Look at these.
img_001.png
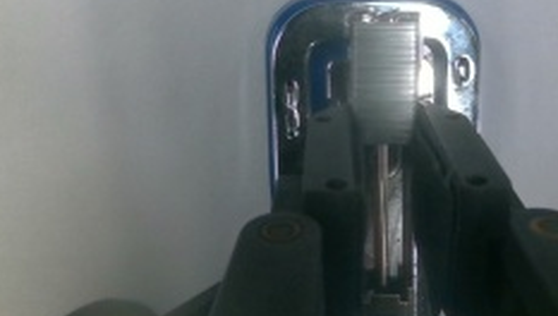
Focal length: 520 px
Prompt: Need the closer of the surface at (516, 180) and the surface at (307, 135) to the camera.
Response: surface at (307, 135)

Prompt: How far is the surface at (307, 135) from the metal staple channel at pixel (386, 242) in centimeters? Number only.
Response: 2.6

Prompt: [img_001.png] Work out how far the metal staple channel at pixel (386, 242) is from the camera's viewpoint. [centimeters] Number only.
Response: 9.8

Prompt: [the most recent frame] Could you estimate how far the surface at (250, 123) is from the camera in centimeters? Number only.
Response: 15.0

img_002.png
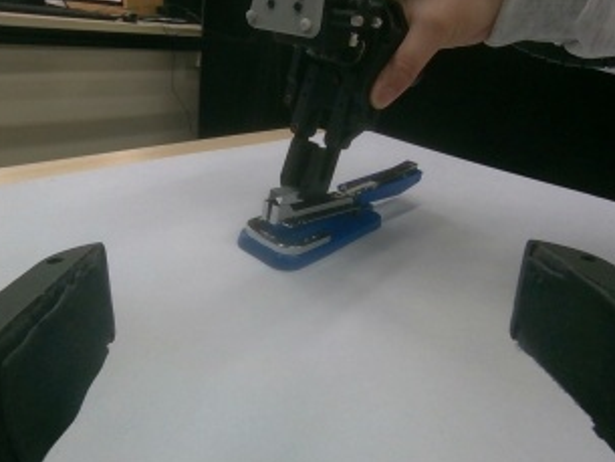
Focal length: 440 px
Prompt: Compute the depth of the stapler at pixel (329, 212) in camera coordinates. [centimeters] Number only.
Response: 34.8

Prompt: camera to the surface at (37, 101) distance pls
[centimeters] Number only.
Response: 128.4

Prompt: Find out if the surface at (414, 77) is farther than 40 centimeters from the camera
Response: No

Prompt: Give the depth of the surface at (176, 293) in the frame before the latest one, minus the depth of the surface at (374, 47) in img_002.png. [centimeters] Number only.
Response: -11.6

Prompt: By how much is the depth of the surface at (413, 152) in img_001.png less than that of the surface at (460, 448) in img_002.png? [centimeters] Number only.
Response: 10.4

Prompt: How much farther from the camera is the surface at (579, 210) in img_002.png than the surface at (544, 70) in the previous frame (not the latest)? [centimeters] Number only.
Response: 39.1

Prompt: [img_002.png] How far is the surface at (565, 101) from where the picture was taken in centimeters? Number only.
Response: 82.1

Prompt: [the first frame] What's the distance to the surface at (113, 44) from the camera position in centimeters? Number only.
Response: 15.0

